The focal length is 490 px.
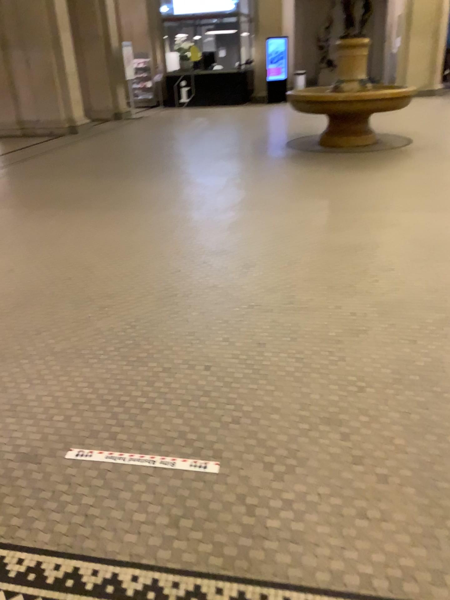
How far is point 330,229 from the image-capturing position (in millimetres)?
4113

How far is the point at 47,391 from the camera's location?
2.26 metres

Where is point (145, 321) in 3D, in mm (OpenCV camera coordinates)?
(-452, 159, 2832)

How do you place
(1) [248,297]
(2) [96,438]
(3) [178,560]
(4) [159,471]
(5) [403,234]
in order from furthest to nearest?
(5) [403,234], (1) [248,297], (2) [96,438], (4) [159,471], (3) [178,560]

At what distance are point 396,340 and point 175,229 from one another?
7.70ft

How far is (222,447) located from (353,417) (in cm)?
55

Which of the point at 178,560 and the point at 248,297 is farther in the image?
the point at 248,297

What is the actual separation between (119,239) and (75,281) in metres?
0.84

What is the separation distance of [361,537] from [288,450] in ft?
1.37

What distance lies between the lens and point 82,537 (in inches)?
61.1

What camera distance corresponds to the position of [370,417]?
78.5 inches

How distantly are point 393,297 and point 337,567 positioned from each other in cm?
183

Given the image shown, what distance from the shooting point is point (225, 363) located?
2402 millimetres

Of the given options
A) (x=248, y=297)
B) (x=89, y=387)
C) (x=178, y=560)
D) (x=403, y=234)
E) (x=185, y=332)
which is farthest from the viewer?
(x=403, y=234)

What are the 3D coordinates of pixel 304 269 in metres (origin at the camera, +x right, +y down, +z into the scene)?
(0.56, -0.16, 3.39)

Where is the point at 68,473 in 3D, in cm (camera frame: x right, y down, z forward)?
(-57, 66, 179)

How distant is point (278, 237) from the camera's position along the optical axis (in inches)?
158

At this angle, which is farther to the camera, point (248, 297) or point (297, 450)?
point (248, 297)

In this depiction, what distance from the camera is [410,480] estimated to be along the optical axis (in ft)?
5.57

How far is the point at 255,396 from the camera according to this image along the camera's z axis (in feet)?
7.08

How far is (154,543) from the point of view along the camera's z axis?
1.52m

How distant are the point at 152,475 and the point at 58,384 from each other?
0.78 meters

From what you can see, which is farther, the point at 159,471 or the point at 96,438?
the point at 96,438
